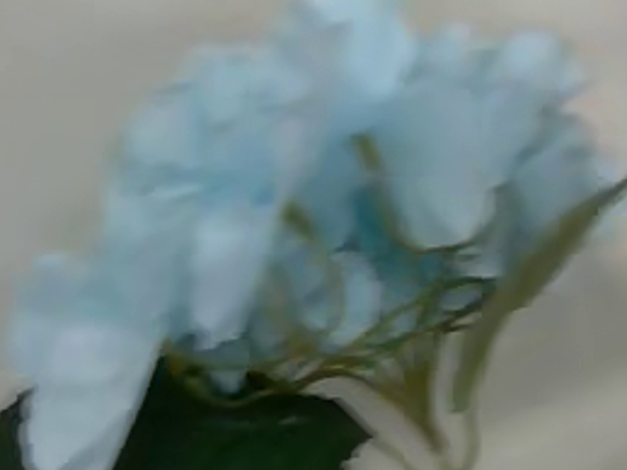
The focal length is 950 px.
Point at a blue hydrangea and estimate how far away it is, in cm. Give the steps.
Position in the image: (347, 175)
Endpoints: (11, 342), (569, 61)
Span in pixels = √((569 - 11)² + (342 - 61)²) = 625 px
Actual span ≈ 14.8 cm
Distance = focal length × actual span / span in pixels = 950 × 14.8 / 625 = 22.5 cm
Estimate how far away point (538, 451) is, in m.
0.285
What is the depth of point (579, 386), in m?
0.296
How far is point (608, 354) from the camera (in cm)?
30.3
